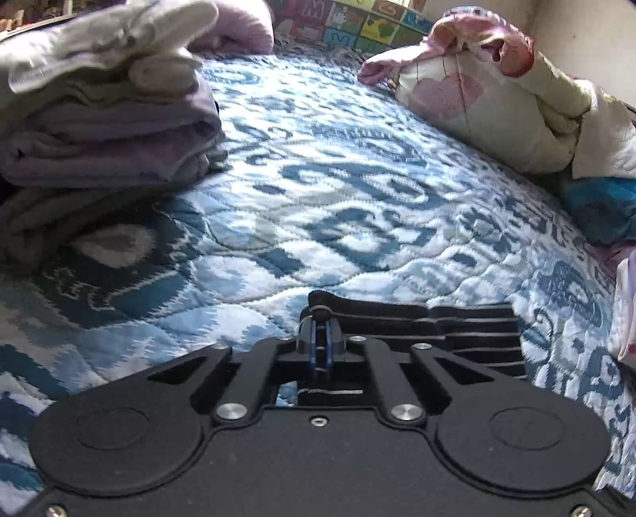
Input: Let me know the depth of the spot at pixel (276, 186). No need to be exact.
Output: ~0.28 m
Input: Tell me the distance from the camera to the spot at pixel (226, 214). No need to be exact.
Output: ~0.23 m
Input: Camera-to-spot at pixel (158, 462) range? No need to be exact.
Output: ~0.04 m
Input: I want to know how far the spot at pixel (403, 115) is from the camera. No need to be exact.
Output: ~0.70 m
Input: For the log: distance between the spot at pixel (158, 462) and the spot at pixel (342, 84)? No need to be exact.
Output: ~0.93 m
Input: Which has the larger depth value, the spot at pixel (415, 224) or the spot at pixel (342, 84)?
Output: The spot at pixel (342, 84)
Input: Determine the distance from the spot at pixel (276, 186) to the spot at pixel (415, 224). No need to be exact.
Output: ~0.15 m
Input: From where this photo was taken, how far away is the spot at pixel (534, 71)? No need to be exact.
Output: ~0.45 m
